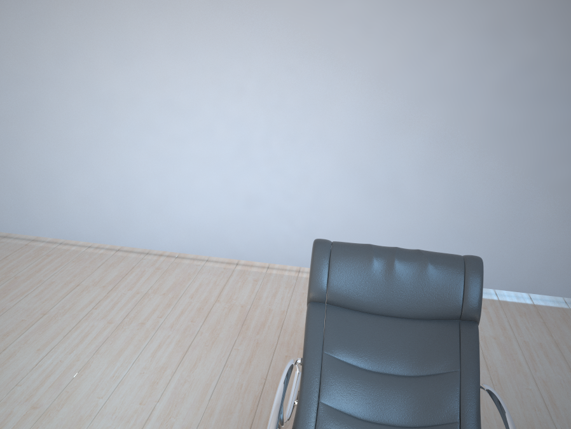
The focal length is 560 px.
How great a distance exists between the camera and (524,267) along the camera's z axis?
4.15 m

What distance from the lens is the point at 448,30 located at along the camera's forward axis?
3.72m

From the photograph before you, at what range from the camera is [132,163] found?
4360mm

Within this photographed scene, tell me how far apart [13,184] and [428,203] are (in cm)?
329

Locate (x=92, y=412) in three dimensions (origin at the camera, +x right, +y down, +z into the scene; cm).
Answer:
(-94, 96, 277)

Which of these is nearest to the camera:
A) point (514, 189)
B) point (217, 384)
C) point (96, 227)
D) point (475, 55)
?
point (217, 384)

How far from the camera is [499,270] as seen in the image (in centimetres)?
419

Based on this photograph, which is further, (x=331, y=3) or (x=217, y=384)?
(x=331, y=3)

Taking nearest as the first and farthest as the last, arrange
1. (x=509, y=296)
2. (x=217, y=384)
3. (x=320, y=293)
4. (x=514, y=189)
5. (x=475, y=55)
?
(x=320, y=293) → (x=217, y=384) → (x=475, y=55) → (x=514, y=189) → (x=509, y=296)

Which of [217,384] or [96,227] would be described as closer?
[217,384]

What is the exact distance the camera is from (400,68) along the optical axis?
3842 mm

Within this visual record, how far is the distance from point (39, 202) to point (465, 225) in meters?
3.36

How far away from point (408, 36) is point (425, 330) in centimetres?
222

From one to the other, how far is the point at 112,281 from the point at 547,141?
3.21m

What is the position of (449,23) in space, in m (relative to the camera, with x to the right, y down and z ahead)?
(1.08, -1.26, 3.70)

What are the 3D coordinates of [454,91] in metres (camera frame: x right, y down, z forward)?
(1.16, -0.84, 3.84)

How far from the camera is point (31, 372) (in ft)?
9.96

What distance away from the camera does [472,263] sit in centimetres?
238

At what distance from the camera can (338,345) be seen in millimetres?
2276

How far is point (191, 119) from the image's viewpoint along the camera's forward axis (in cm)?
418

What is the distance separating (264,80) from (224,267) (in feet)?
4.82

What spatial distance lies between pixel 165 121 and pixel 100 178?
73 centimetres
